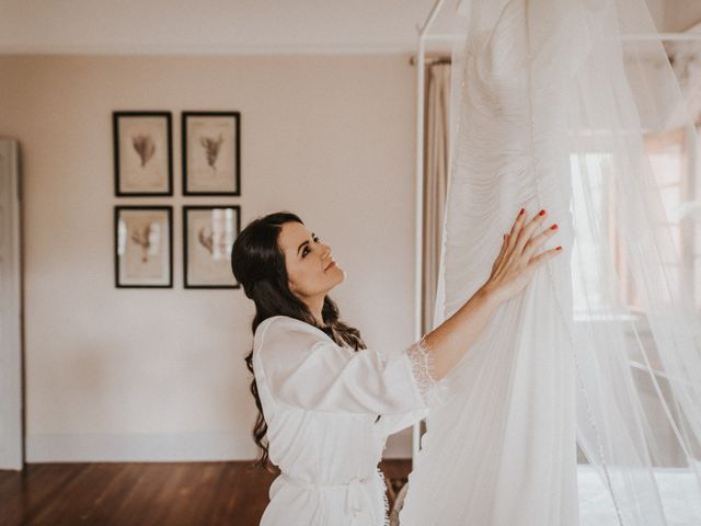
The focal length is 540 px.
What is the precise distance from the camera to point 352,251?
139 inches

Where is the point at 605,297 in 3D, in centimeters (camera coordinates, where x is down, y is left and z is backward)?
(6, -46, -98)

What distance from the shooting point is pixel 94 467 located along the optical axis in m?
3.47

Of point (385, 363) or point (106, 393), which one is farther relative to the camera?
point (106, 393)

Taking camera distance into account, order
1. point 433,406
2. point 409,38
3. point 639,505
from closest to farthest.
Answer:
point 639,505
point 433,406
point 409,38

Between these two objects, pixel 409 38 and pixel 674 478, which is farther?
pixel 409 38

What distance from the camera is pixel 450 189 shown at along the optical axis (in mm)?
1381

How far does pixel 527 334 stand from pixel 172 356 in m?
2.94

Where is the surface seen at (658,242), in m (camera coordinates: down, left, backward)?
(-0.03, -0.53, -0.93)

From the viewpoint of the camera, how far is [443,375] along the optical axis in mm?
1022

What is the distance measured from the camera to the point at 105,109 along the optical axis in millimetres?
3521

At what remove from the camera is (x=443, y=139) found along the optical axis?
341 centimetres

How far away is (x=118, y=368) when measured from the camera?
11.6ft

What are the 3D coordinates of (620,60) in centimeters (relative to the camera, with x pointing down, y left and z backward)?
(-36, -48, -96)

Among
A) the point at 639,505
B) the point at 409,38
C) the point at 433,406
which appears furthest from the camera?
the point at 409,38

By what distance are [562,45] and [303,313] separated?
836 mm

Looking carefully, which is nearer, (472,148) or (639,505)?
(639,505)

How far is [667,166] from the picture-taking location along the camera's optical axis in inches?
39.4

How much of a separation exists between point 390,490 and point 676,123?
2.62 metres

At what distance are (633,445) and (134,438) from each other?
3344mm

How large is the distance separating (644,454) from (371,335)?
8.75 feet

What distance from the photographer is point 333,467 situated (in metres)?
1.28

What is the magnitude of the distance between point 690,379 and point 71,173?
3619mm
